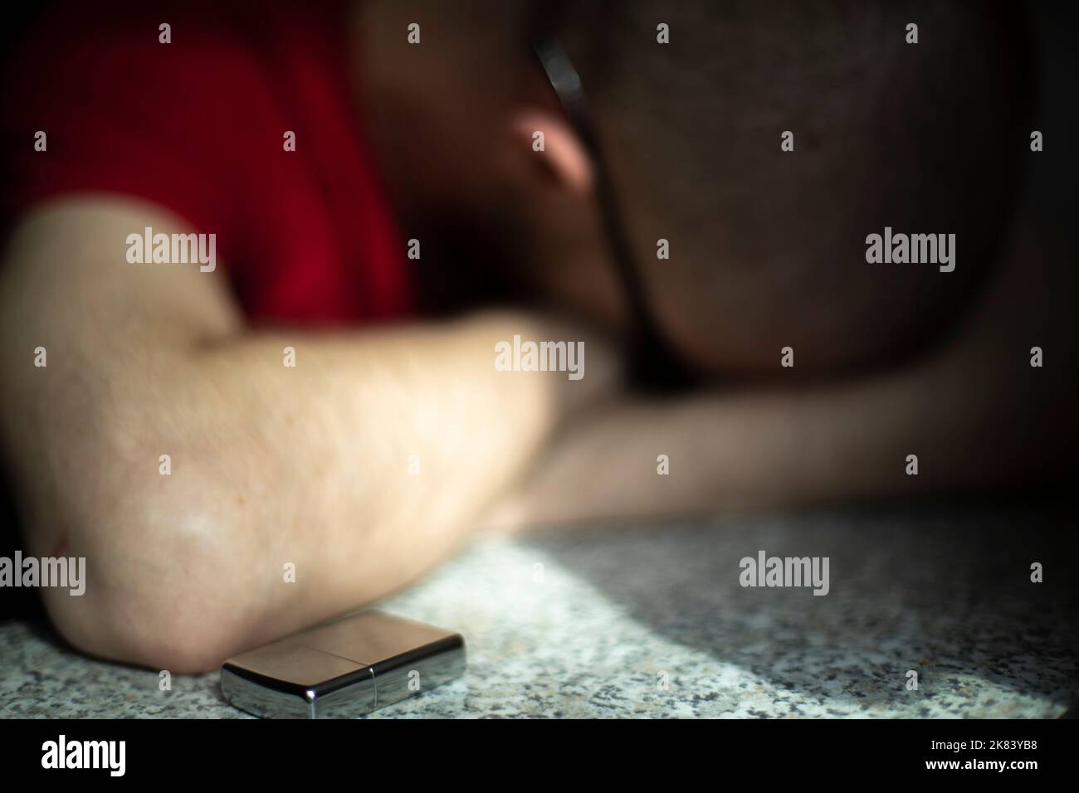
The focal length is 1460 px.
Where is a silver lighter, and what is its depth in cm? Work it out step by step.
Position in the image: (342, 667)
Edges: (222, 688), (463, 648)
Apparent span = sqrt((463 - 222)^2 + (688 - 648)^2) = 244 px
Actual span: about 6.6 cm
Depth = focal length * actual span / apparent span = 1460 * 6.6 / 244 = 39.5 cm
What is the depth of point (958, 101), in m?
0.510
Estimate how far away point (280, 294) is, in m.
0.573
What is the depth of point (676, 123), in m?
0.530
